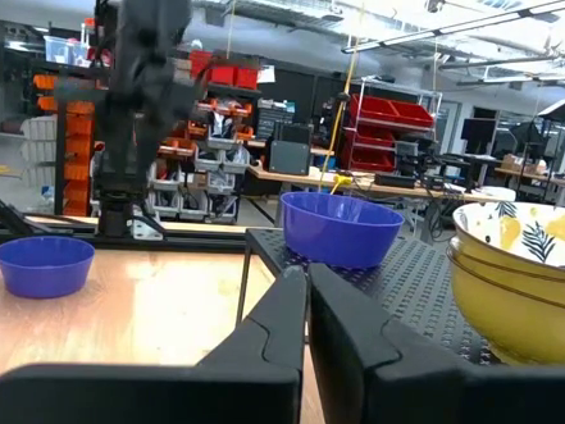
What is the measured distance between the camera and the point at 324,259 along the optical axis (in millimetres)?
360

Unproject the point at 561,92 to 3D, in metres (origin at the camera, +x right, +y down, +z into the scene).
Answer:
(3.386, -1.450, 5.179)

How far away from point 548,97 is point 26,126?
18.430 ft

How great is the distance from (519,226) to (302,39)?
5010mm

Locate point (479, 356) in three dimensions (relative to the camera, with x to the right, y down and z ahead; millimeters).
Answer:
(112, 82, 242)

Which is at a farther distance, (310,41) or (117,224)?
(310,41)

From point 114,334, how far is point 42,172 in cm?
271.5

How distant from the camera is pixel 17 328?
1.397ft

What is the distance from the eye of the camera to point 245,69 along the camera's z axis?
7.651 ft

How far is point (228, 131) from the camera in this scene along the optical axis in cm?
239.8

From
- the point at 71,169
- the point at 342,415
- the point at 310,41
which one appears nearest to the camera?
the point at 342,415

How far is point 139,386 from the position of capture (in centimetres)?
3.4

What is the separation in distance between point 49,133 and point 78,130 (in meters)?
0.307

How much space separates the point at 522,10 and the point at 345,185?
324.2 cm

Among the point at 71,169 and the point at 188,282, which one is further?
the point at 71,169

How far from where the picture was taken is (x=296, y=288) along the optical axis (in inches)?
3.42

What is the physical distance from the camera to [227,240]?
0.804 metres

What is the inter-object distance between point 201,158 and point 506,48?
4269mm

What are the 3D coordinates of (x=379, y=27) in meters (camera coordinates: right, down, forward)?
(1.119, -2.136, 4.838)

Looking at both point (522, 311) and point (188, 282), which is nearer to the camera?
point (522, 311)

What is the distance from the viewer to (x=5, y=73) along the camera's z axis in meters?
4.404

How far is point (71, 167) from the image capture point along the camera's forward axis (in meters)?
2.505

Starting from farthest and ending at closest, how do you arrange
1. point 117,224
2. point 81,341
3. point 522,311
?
point 117,224 > point 81,341 > point 522,311
